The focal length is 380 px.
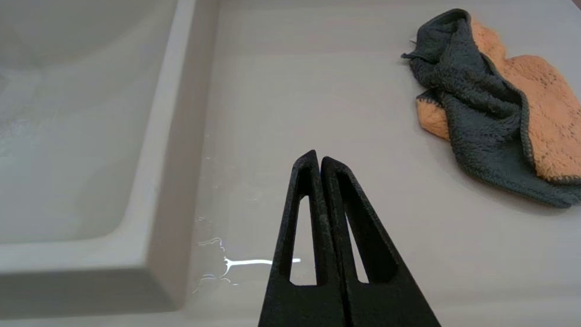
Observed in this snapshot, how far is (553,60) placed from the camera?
1.095ft

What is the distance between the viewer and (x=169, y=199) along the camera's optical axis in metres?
0.216

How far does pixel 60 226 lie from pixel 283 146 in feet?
0.577

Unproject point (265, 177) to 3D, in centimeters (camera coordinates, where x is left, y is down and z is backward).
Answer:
(1.8, 1.0, -26.7)

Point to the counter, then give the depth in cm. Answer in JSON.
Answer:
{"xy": [329, 57], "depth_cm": 33.7}

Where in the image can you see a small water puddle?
(223,260)

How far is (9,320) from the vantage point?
0.722 feet

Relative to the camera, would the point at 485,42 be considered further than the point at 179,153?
Yes

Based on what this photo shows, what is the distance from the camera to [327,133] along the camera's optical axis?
0.288 m

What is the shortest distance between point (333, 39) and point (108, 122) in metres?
0.214

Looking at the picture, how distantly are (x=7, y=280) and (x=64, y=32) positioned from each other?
11.45 inches

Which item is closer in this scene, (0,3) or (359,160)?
(359,160)

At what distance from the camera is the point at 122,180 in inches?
11.37

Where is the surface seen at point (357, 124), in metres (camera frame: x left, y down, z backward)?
(-0.052, -0.030, -0.293)

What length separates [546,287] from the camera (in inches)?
8.72

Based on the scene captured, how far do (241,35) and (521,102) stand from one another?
9.59 inches

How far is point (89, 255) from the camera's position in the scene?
7.26 inches

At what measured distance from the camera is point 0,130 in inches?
15.05
